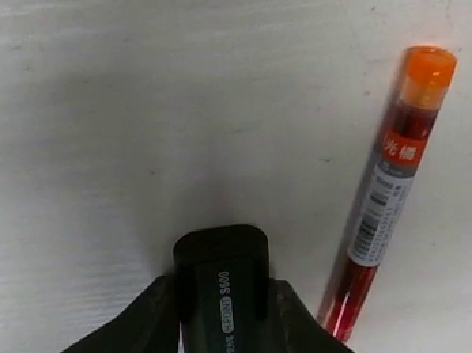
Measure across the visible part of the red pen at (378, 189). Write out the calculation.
Physical size ≈ 1.1 cm
Opposite edges: (363, 184), (404, 199)
Size in pixels = sqrt((404 - 363)^2 + (199 - 184)^2) = 44 px
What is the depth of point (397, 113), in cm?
11.8
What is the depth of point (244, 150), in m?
0.123
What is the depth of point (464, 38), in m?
0.113
